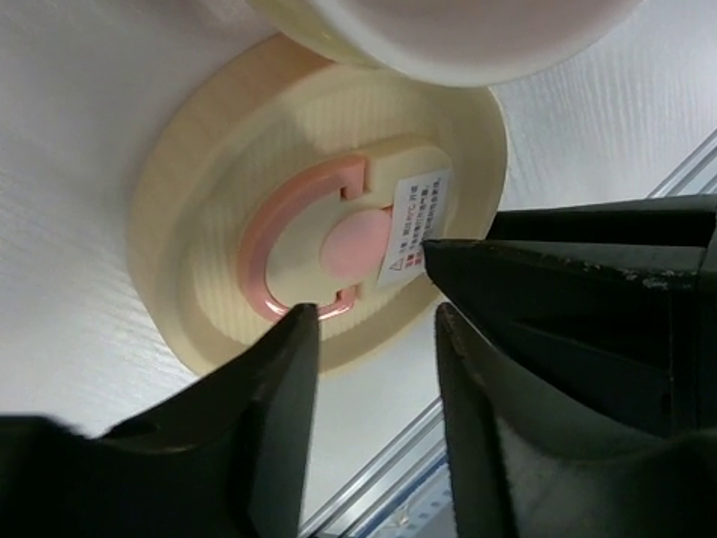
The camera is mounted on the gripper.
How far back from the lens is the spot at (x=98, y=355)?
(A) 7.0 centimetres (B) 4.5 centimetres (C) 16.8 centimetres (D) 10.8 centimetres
C
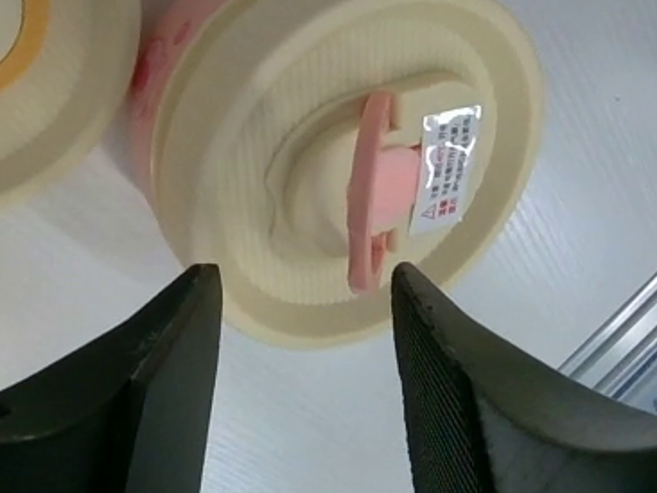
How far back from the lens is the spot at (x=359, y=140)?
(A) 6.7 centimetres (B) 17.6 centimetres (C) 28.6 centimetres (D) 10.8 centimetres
B
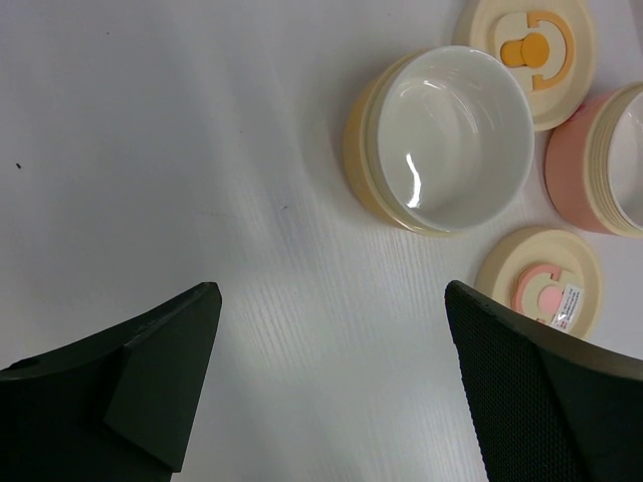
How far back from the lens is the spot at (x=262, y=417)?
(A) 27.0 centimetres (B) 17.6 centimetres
A
